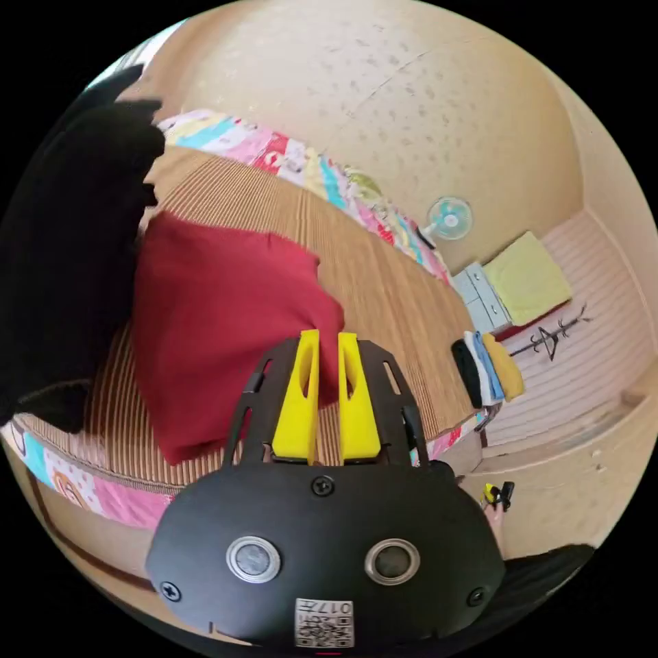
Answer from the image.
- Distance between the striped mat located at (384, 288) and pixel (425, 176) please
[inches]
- I'd say 62.0 in.
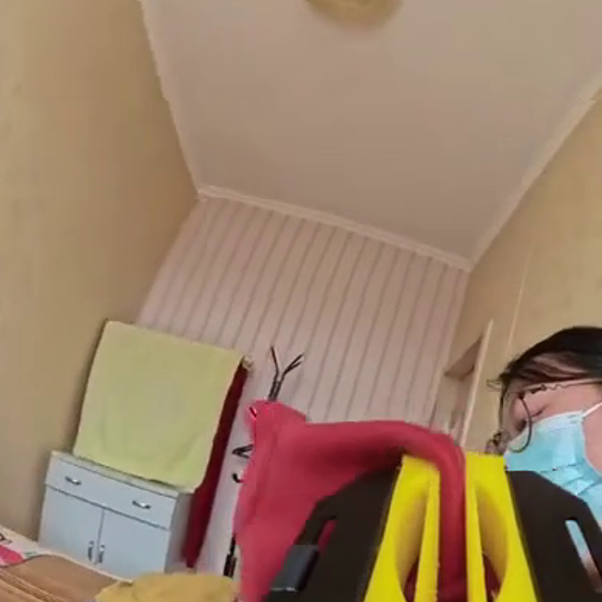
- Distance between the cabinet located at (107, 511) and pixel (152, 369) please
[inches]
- I'd say 41.1 in.
